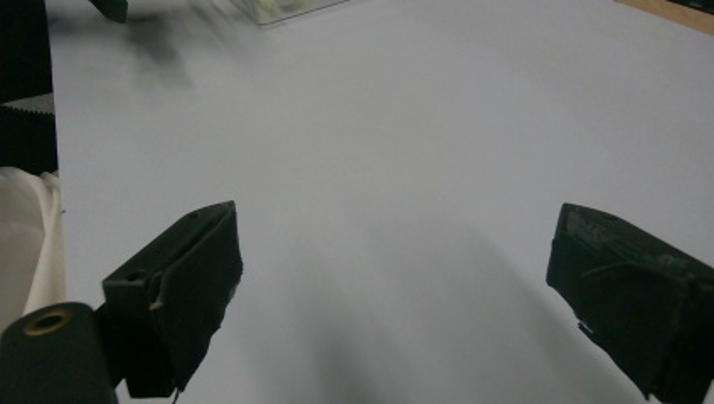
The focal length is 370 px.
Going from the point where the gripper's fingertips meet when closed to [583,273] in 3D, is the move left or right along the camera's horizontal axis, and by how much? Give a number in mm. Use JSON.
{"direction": "right", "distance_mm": 41}

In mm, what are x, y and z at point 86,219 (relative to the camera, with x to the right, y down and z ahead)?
(-157, 11, 212)

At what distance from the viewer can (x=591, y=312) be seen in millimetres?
78

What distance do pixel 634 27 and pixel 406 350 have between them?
1.184ft

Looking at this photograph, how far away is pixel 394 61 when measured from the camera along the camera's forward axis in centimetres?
30.6

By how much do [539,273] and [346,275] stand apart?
0.307 feet

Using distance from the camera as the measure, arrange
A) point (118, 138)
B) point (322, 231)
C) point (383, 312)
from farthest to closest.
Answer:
point (118, 138), point (322, 231), point (383, 312)

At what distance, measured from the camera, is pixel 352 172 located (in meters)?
0.225

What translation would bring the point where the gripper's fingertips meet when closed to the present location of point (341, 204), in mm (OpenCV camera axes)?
(-18, -5, 97)

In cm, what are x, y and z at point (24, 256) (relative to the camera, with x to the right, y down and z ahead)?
(-19.9, 3.3, 21.8)

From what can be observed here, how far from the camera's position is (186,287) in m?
0.068

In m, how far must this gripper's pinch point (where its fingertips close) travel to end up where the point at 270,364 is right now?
0.088

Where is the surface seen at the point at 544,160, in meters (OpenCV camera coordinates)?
(0.116, -0.025, 0.224)

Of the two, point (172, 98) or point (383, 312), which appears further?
point (172, 98)

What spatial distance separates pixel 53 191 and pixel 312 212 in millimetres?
216

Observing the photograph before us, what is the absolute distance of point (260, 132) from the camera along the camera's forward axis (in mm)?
255

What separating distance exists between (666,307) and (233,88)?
296 mm

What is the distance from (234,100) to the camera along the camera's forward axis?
0.924 ft

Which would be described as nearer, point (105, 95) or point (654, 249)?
point (654, 249)

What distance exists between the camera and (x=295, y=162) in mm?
234

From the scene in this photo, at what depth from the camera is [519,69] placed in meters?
0.291

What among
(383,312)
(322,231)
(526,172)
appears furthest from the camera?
(526,172)

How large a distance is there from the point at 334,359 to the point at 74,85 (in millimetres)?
324

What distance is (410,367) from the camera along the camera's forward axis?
0.496ft

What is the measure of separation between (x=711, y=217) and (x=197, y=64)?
0.373 meters

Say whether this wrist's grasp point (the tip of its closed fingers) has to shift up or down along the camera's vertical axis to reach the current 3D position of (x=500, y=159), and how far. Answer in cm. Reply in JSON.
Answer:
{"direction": "up", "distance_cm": 3.3}

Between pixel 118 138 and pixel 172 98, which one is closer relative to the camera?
pixel 118 138
